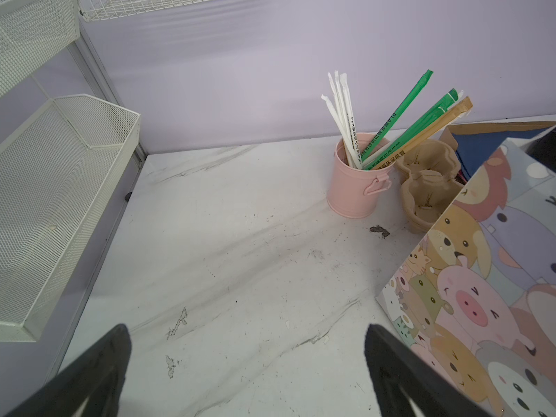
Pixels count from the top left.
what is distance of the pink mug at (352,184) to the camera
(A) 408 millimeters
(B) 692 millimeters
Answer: (A)
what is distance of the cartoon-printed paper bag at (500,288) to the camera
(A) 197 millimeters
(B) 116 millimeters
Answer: (A)
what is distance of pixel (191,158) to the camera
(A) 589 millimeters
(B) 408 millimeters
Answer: (A)
